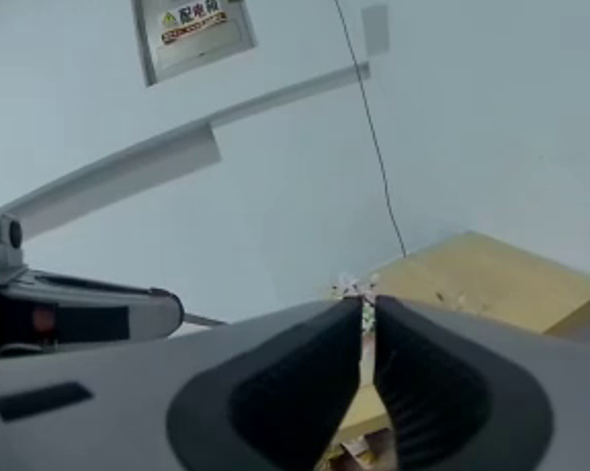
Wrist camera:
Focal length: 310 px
Depth reading at the point at (x=552, y=15)?
Answer: about 12.4 inches
What is the distance between the camera and the point at (x=158, y=312)?
Answer: about 7.7 inches
How far does the camera sit from the point at (x=275, y=375)?
Answer: about 3.1 inches
What's the distance from my viewpoint to the point at (x=339, y=390)?
Answer: about 4.1 inches
How far into the scene is the point at (x=220, y=87), counting from the camera?
Answer: about 42.4 inches
Tell me how far into the scene the point at (x=236, y=140) sits, measured from the camera.
Answer: about 45.8 inches
Give the depth of the point at (x=484, y=23) relative to the camera.
Answer: about 19.1 inches
